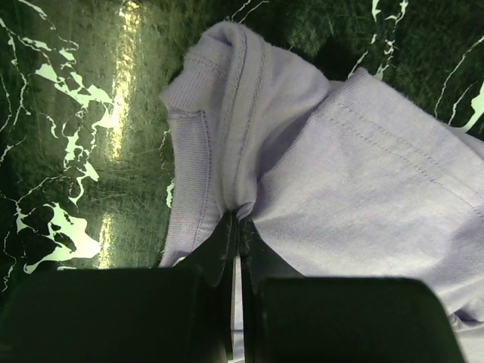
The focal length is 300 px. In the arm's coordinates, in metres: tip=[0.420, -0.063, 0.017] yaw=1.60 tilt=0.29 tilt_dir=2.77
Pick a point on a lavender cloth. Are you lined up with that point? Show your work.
Lavender cloth: at (353, 183)
Going straight down, the gripper lands at: (238, 215)
Error right in the image ≈ 0.052 m
Error up in the image ≈ 0.024 m
Image right, in the arm's axes = (cos(yaw), sin(yaw)) = (cos(1.60), sin(1.60)) = (-0.029, 1.000)
Image up, in the arm's axes = (-sin(yaw), cos(yaw)) = (-1.000, -0.029)
Move = error right × image right + error up × image up = 0.052 × (-0.029, 1.000) + 0.024 × (-1.000, -0.029) = (-0.026, 0.051) m
Goal = tip + move = (0.420, -0.063) + (-0.026, 0.051) = (0.394, -0.012) m
Distance to move = √((-0.026)² + 0.051²) = 0.057 m
Lined up (within 0.02 m)? 0.057 ≥ 0.02, so no
